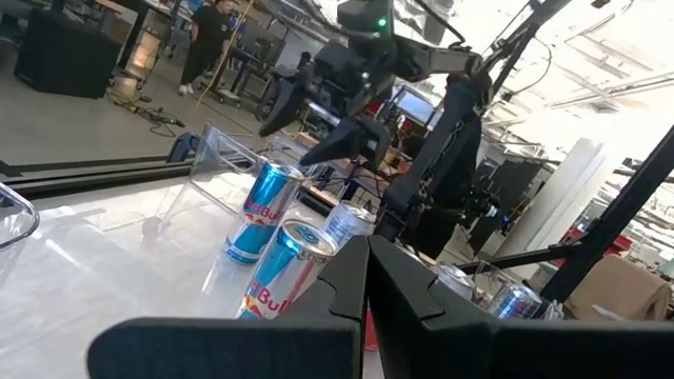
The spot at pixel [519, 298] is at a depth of 46.2 centimetres.
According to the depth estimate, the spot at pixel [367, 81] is 42.8 centimetres from the camera.
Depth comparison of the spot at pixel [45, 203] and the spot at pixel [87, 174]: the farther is the spot at pixel [87, 174].
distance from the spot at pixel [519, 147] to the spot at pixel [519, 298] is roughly 390.0 centimetres
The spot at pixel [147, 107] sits 346.5 centimetres from the camera.
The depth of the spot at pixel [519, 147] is 385.8 centimetres.
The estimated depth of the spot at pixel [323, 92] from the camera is 43.4 centimetres.
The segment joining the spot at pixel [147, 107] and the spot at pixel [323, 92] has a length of 367.3 centimetres.
